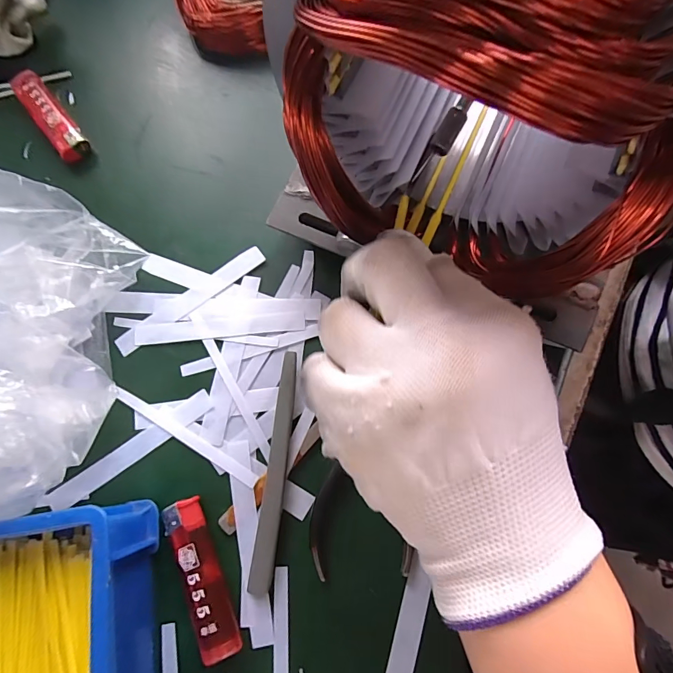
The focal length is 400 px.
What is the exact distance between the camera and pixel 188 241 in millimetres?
285

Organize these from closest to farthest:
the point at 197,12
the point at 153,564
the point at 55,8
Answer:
the point at 153,564
the point at 197,12
the point at 55,8

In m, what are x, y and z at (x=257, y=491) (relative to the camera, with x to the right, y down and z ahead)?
(-0.046, 0.090, 0.227)

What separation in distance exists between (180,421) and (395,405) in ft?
0.566

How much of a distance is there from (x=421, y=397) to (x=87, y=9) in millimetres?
439

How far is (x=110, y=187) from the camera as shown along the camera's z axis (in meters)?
0.301

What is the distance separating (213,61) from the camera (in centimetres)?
32.3

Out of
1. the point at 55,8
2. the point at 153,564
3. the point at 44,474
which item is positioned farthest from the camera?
the point at 55,8

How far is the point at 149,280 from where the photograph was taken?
0.273 m

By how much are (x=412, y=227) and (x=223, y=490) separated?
0.178 m

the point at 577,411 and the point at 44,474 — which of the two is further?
the point at 577,411

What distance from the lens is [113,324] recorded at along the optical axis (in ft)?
0.871

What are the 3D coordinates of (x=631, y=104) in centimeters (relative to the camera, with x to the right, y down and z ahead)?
(6.7, -5.2, 9.2)

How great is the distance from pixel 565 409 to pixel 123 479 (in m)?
0.269

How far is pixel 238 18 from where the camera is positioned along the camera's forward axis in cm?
31.1

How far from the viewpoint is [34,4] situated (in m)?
0.327

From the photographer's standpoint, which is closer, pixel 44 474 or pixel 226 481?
pixel 44 474

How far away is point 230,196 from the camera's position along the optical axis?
29.3 centimetres

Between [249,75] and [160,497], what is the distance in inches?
12.04

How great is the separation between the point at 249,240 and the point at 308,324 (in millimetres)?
74

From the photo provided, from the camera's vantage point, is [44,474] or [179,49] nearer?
[44,474]

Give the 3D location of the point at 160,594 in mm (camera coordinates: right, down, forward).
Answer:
(-98, 145, 218)

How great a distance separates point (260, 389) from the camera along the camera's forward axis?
0.806 feet
